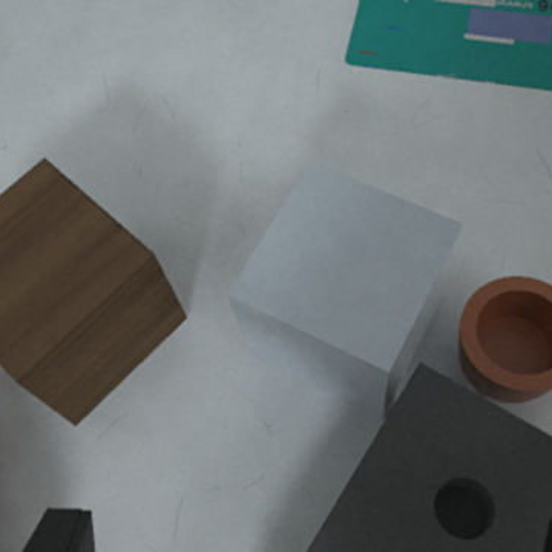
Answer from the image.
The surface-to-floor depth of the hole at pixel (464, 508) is 0.01 meters.
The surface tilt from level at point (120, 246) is 0°.
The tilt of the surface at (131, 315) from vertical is 0°.
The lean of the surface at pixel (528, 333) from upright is 89°.
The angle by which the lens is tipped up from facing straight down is 26°.
